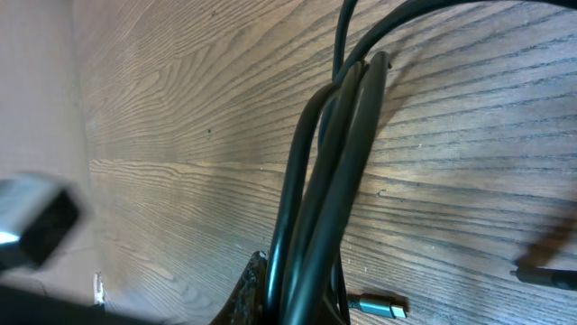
The range from the camera to point 240,141 is 0.275 m.
The distance from the camera to point 366,106 is 0.073 m.
Measured in 3D, the distance from point 240,141 to point 543,154 is 0.215 m.
In camera coordinates, point 367,30 has a depth of 0.175 m.
Looking at point 258,269 and point 543,154, what sits nearer the lens is point 258,269.
From the viewpoint of this photo, point 509,275 is 0.137 m away.
